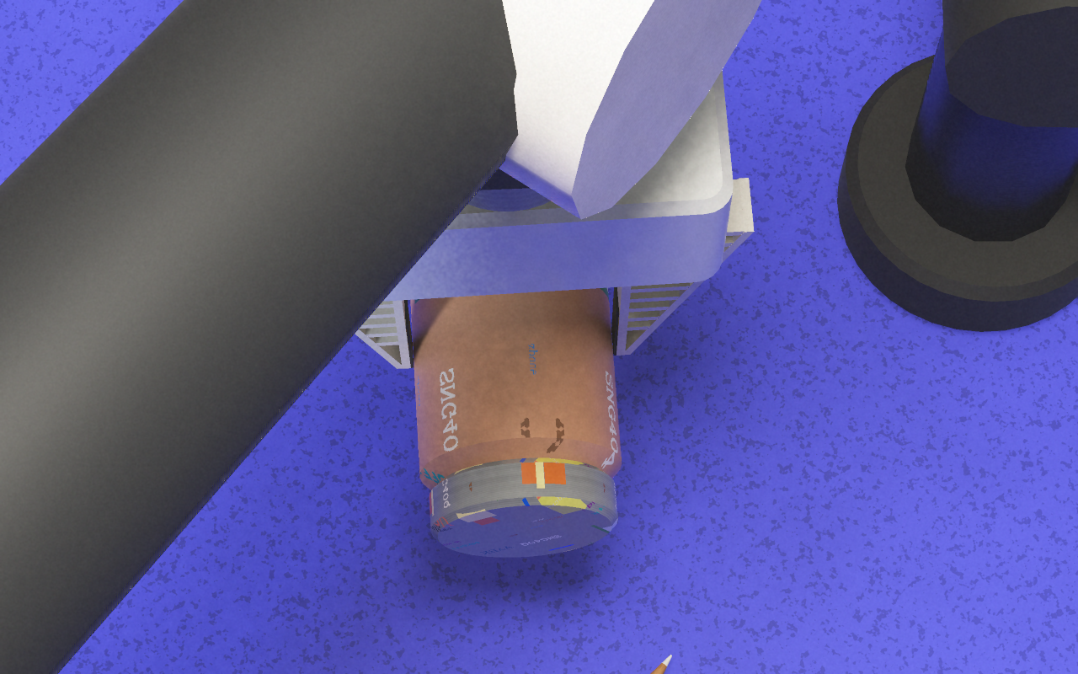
Prompt: At what distance from the camera does the jar located at <517, 420> appear? In mm, please. Format: JSON
Response: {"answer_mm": 882}

Prompt: Point <917, 479>: more than 700 millimeters from the lens or not? Format: JSON
Response: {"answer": true}

Prompt: Say which is more distant from the camera: point <878, 203> or point <171, 39>. Format: JSON
Response: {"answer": "point <878, 203>"}

Prompt: How much distance separates the camera from point <932, 160>? In mm, please. Format: JSON
Response: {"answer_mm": 1022}

Prompt: Distance from camera to point <313, 152>: does it exceed 300 millimeters? Format: JSON
Response: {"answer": true}

